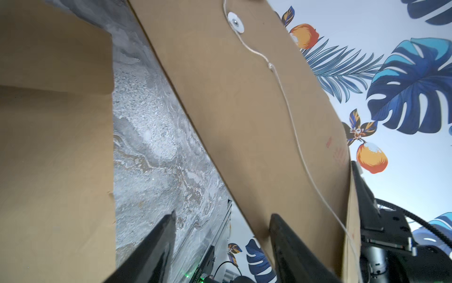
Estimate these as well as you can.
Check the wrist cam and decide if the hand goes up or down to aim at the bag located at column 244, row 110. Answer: Up, in the camera frame.
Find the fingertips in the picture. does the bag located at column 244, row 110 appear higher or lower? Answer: In the picture, the bag located at column 244, row 110 appears higher than the fingertips.
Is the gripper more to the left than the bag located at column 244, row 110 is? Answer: Yep.
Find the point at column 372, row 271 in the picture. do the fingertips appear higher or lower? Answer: The fingertips are higher in the picture.
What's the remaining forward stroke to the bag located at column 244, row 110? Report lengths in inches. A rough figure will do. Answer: It's 2 in.
